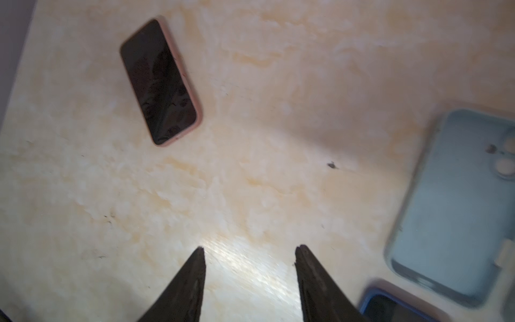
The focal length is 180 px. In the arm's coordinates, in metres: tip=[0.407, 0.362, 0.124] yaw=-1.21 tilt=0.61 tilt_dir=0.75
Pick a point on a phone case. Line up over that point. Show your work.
Phone case: pixel (453, 229)
Where the gripper would land: (276, 214)
Offset right in the image ~ 0.154 m
Offset up in the image ~ -0.003 m
Image right, in the arm's axes = (cos(yaw), sin(yaw)) = (cos(-1.21), sin(-1.21)) = (0.353, -0.936)
Image up, in the arm's axes = (-sin(yaw), cos(yaw)) = (0.936, 0.353)
Move = offset right * image right + offset up * image up = 0.154 * (0.353, -0.936) + (-0.003) * (0.936, 0.353) = (0.052, -0.145) m
Target = tip + move = (0.407, 0.362) + (0.052, -0.145) = (0.459, 0.217) m
Distance to move = sqrt(0.052**2 + (-0.145)**2) = 0.154 m
Lined up before moving (within 0.02 m)? 0.154 >= 0.02, so no
